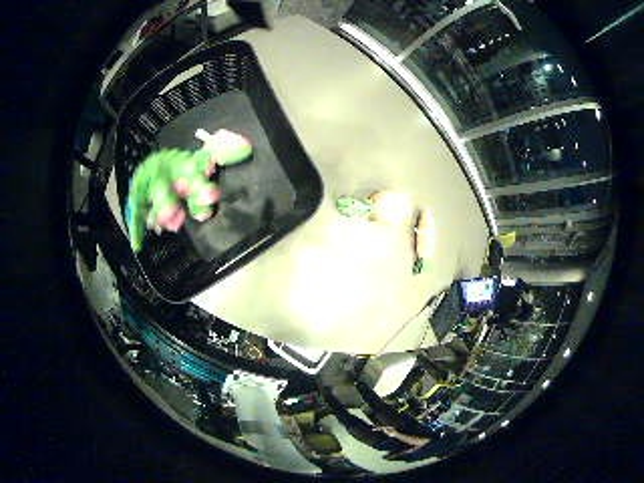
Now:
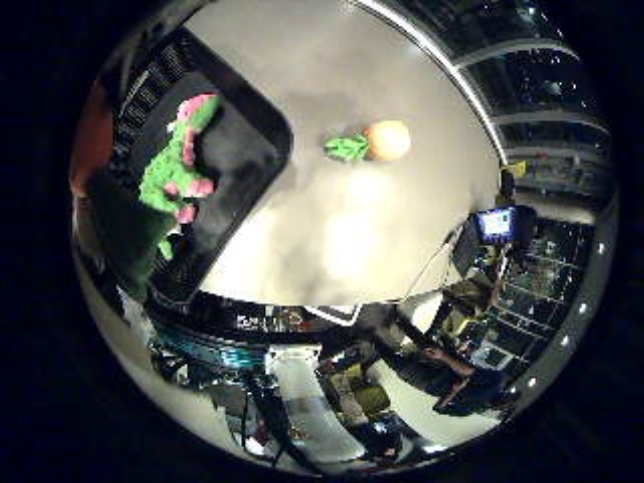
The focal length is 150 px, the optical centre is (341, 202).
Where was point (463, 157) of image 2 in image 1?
[455, 227]
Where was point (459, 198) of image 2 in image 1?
[446, 264]
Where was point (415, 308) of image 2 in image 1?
[384, 370]
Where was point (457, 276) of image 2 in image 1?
[434, 340]
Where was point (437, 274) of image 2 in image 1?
[415, 334]
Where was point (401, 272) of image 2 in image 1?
[379, 328]
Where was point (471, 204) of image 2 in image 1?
[457, 272]
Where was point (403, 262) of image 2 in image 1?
[383, 319]
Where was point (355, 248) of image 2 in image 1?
[341, 298]
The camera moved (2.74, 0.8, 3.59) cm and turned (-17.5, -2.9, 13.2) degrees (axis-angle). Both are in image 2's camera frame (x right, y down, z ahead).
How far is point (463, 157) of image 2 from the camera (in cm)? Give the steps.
Same point in image 1: (455, 227)
Lens distortion: too large to triangulate
Depth ≈ 53.7 cm
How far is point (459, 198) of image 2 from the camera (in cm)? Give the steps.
Same point in image 1: (446, 264)
Lens distortion: too large to triangulate
Depth ≈ 54.4 cm
